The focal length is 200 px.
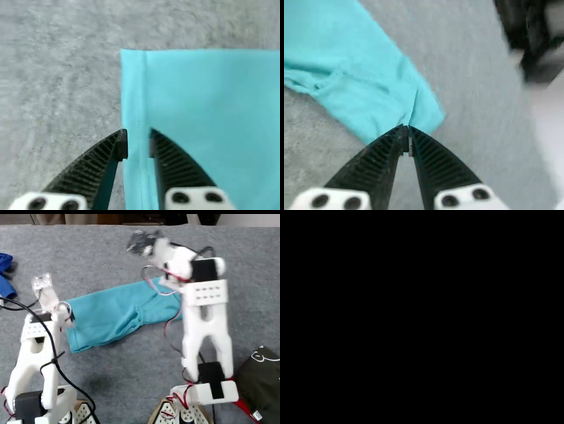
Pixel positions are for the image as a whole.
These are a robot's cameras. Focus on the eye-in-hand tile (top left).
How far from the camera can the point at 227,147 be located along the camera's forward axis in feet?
0.509

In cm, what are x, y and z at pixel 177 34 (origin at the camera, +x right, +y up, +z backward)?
(3.5, 5.7, -16.6)

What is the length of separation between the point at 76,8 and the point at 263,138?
18.0cm

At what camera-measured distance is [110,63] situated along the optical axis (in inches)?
6.38

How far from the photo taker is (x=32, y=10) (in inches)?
6.23

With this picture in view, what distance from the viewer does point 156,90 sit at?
155 mm

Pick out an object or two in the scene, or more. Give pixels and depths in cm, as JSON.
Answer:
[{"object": "shirt", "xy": [205, 109], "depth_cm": 15.6}]

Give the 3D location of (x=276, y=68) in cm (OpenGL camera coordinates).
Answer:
(11.2, 2.8, -15.8)

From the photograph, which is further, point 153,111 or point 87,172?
point 153,111

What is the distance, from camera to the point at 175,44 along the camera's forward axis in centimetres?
16.6

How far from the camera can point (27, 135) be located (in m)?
0.160

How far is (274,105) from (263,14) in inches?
3.12

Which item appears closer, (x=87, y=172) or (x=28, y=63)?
(x=87, y=172)

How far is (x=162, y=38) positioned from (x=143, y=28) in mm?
18

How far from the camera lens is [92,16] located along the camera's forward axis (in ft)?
0.528

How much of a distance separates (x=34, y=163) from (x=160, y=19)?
155mm

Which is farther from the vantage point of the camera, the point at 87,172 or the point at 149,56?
the point at 149,56

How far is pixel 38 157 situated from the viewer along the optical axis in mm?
161
